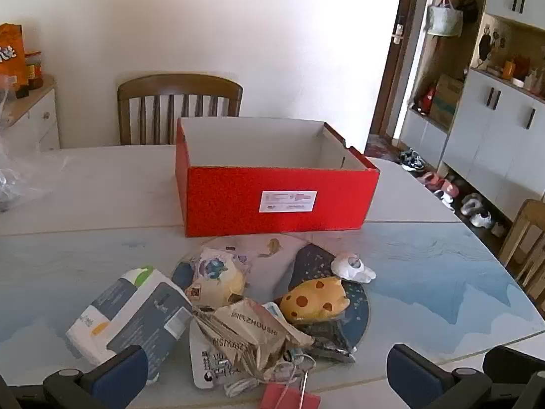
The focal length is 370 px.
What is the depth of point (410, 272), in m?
0.525
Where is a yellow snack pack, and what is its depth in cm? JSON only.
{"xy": [218, 276], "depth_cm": 39.9}
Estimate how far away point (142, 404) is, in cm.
31.5
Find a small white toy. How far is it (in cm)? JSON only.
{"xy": [352, 266], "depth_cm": 47.8}
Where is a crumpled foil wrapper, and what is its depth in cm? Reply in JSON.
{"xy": [252, 331], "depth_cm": 32.4}
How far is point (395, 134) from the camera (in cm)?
319.6
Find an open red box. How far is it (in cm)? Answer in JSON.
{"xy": [277, 199], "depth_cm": 51.1}
